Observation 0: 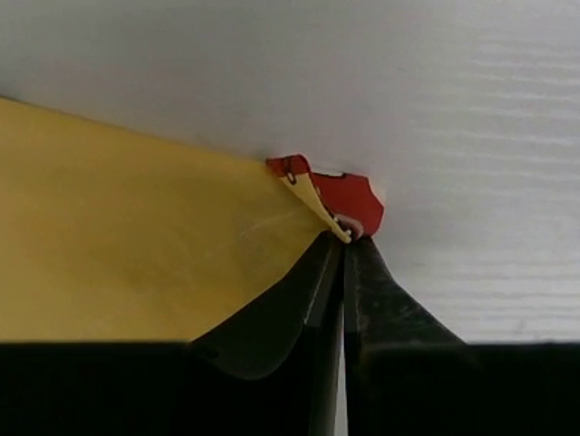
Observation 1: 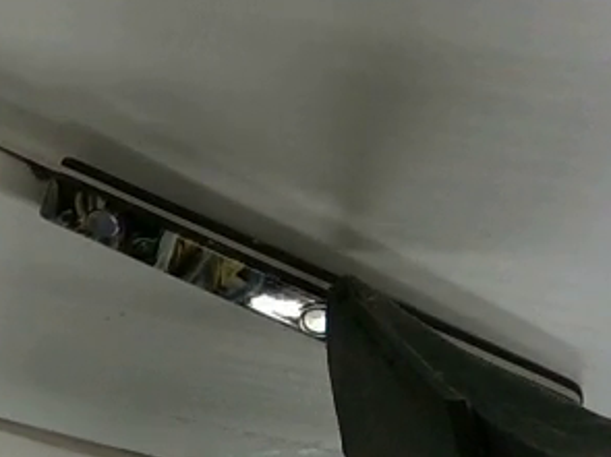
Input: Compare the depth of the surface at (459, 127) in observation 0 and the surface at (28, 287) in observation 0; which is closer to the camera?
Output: the surface at (459, 127) in observation 0
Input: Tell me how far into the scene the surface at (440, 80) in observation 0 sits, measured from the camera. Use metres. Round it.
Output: 0.13m
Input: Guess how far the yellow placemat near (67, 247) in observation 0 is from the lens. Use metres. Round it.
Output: 0.15m
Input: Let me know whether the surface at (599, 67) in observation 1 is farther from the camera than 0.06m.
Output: yes
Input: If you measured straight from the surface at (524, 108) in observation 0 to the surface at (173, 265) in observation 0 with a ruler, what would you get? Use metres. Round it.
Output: 0.10m
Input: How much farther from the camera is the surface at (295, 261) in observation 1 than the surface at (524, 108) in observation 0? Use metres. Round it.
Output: 0.03m
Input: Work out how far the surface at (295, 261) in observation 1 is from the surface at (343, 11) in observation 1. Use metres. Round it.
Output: 0.05m
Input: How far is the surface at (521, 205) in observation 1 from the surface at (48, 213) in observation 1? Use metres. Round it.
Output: 0.09m
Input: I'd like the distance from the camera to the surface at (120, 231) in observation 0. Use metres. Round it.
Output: 0.15m
